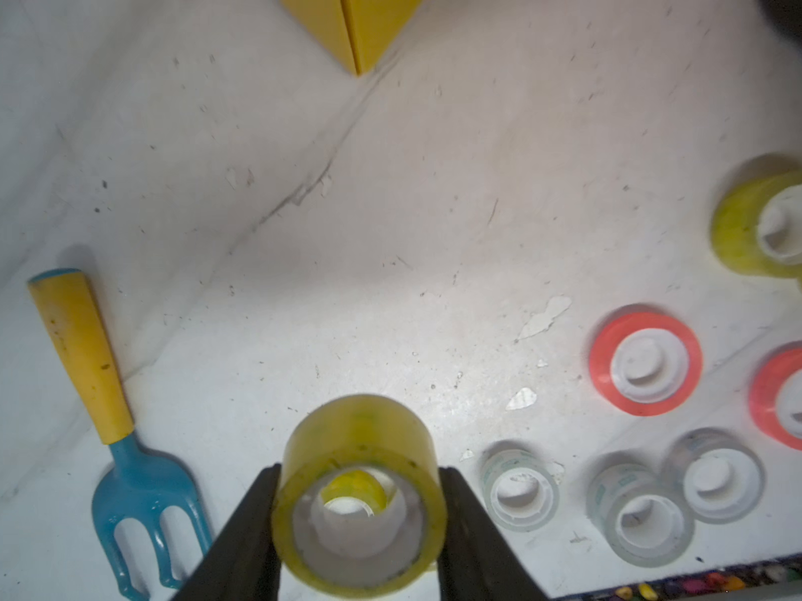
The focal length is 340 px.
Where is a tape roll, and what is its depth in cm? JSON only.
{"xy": [353, 556], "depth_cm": 8.5}
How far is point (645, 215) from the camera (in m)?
0.183
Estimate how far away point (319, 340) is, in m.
0.205
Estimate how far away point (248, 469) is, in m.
0.219
